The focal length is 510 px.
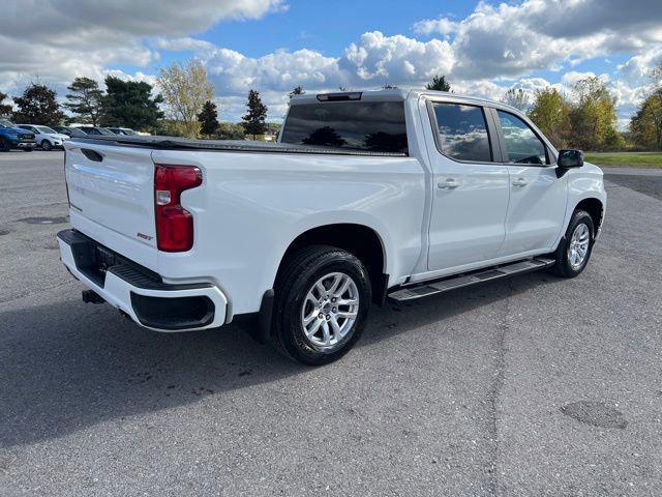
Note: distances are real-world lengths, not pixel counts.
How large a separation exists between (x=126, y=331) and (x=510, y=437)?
2949 millimetres

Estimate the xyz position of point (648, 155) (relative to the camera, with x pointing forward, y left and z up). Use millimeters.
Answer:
(44000, -27511, 8033)

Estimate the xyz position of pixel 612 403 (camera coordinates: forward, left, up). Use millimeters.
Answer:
(3213, -1786, -980)

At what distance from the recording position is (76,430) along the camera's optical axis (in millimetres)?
2795

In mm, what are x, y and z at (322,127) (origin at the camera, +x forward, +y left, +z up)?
(4660, 81, 1108)

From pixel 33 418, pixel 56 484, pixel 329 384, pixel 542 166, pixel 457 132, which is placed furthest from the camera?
pixel 542 166

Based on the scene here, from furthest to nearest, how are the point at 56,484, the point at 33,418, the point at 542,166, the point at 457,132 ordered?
the point at 542,166
the point at 457,132
the point at 33,418
the point at 56,484

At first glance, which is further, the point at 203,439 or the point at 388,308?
the point at 388,308

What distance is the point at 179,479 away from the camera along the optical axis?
244cm

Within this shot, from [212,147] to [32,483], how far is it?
187 cm

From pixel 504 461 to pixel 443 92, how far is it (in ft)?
9.66

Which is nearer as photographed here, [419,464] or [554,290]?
[419,464]

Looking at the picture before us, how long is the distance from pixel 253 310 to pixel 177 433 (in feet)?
2.65

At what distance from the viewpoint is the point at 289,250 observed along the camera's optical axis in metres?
3.47

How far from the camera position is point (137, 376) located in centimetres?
342

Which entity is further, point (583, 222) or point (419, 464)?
point (583, 222)

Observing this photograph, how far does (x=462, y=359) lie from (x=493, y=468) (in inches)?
50.2

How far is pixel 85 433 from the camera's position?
2.77m

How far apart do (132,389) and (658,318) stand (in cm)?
456

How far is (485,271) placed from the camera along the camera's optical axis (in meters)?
4.77

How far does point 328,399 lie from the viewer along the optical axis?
320 cm

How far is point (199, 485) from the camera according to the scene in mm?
2404

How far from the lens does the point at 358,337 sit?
377cm
